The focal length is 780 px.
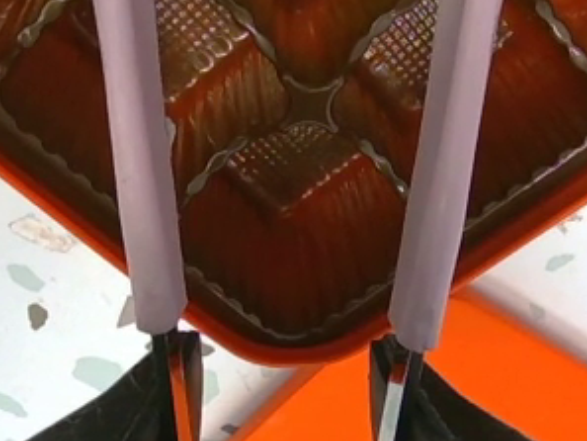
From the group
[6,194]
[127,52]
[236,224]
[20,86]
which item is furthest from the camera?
[6,194]

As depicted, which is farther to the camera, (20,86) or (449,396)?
(20,86)

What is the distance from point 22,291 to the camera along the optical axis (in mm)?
227

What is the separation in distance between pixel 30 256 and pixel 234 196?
6.6cm

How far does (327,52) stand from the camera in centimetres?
14.8

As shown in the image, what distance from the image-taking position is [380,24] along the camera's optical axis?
145mm

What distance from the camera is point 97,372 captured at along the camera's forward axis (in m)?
0.247

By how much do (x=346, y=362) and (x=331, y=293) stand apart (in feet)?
0.238

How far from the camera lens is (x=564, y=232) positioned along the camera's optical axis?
0.228m

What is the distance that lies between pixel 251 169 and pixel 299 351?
53 mm

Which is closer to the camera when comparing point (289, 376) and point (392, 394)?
point (392, 394)

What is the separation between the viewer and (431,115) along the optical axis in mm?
102

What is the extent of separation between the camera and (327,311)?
0.174 meters

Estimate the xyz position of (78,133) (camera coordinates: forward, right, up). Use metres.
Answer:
(0.158, -0.043, 0.017)

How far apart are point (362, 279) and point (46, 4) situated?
8.6 cm

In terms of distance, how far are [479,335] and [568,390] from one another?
45 millimetres

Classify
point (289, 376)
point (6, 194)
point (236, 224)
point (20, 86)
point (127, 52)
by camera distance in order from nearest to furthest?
point (127, 52), point (20, 86), point (236, 224), point (6, 194), point (289, 376)

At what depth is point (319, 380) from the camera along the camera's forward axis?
9.61 inches

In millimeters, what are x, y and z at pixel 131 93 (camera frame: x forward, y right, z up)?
(96, -20, 15)

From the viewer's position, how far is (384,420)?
121 millimetres

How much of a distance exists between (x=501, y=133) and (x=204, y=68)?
70mm

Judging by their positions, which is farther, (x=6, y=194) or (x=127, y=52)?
(x=6, y=194)

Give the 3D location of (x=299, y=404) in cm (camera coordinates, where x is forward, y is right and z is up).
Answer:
(25.2, 0.2, -6.0)
